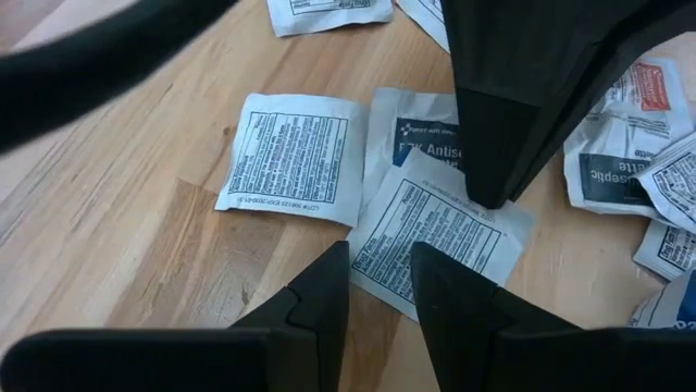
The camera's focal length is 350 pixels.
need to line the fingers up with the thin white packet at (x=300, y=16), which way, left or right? Left.
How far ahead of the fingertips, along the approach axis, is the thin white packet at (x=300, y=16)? 5.8cm.
